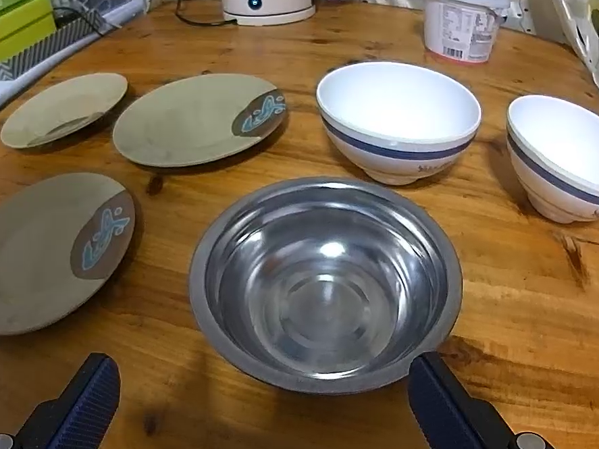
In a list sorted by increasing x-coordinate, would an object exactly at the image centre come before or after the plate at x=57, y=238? After
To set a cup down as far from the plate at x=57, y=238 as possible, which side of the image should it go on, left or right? Right
